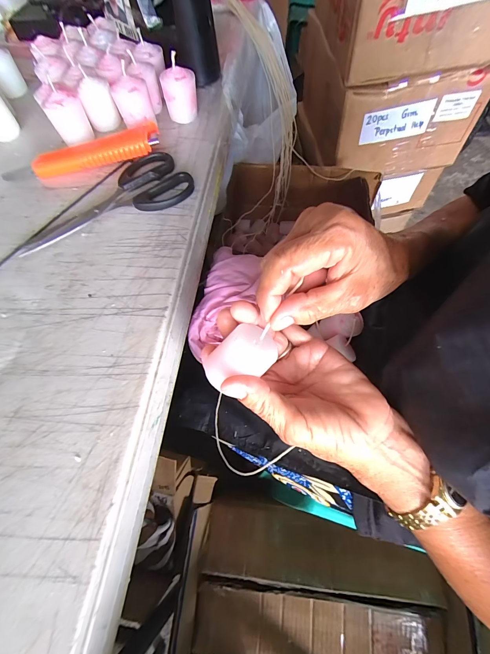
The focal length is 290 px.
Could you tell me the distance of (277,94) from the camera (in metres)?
0.52

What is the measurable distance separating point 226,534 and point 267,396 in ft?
1.74

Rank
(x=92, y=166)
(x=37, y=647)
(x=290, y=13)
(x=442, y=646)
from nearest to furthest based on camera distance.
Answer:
1. (x=37, y=647)
2. (x=92, y=166)
3. (x=442, y=646)
4. (x=290, y=13)

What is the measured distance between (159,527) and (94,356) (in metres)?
0.38

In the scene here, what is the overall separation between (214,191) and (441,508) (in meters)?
0.35

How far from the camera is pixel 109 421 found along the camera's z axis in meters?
0.20

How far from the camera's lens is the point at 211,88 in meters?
0.38

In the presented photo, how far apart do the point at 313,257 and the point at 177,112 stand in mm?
301

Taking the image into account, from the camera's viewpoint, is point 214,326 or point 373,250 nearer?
point 373,250

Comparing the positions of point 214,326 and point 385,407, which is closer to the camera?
point 385,407

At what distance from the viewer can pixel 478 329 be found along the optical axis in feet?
0.45

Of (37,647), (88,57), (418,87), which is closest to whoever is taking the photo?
(37,647)

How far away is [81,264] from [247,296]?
0.586ft

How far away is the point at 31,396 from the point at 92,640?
15.0 centimetres

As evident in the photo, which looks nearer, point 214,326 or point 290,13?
point 214,326

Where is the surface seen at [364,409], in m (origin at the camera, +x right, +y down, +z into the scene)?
(0.080, 0.055, 0.192)

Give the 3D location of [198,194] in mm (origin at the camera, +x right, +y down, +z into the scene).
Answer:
(-47, -135, 295)

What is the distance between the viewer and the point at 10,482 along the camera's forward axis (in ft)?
0.60

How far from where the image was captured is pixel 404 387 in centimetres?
19.5

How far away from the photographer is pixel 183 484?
0.54 metres

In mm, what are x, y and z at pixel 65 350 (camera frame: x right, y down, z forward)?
(-139, 18, 224)

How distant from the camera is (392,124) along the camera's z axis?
0.62 m

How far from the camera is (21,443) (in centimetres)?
19.4
